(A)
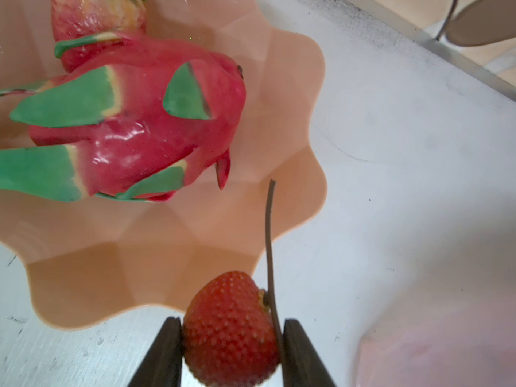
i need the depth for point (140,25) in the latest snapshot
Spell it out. Six inches.
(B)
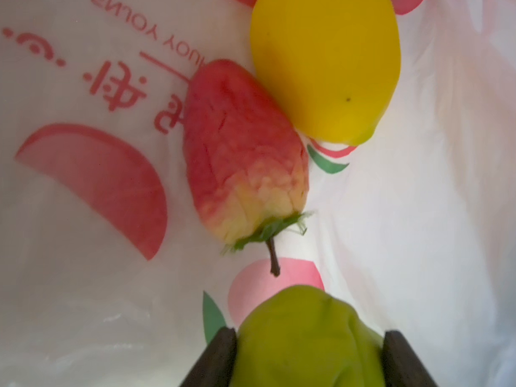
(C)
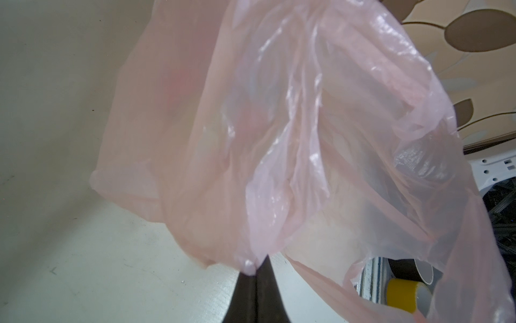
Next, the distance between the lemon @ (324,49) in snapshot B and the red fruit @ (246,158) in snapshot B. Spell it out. Two inches.
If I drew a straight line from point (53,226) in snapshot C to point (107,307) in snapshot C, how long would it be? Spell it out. Three inches.
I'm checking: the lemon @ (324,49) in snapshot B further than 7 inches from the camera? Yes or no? No.
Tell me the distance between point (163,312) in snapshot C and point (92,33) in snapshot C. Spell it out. Thirteen inches.
